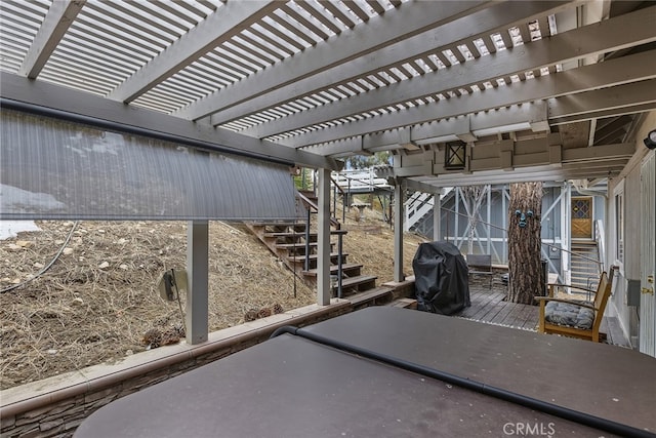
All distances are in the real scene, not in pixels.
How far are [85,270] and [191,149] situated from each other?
1962 mm

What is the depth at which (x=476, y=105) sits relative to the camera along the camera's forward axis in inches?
108

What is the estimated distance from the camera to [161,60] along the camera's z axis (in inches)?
83.7

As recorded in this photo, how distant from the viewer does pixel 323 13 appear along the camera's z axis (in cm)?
179

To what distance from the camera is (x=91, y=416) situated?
1.08m

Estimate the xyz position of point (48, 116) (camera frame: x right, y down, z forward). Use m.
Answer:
(-1.84, -0.67, 2.18)

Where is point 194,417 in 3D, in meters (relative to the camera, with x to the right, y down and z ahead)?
(-0.43, 0.63, 1.06)

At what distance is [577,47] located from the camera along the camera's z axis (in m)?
1.85

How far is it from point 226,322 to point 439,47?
3347 millimetres

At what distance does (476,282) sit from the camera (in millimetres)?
8164

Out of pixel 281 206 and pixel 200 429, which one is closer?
pixel 200 429

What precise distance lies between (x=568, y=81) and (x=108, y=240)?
5.04 m

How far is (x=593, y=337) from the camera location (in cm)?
324

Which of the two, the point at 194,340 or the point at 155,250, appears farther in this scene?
the point at 155,250

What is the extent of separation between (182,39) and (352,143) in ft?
8.27

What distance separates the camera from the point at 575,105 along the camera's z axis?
2742 mm

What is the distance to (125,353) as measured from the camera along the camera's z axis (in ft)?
9.27

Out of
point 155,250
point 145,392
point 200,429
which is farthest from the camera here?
point 155,250

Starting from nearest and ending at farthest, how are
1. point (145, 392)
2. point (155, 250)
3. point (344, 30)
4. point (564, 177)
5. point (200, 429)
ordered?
point (200, 429)
point (145, 392)
point (344, 30)
point (155, 250)
point (564, 177)

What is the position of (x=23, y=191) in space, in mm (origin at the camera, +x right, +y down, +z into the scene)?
(-1849, -168, 2014)

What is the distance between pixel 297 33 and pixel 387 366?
185 cm

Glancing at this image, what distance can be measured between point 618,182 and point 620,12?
467cm

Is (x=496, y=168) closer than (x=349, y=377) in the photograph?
No
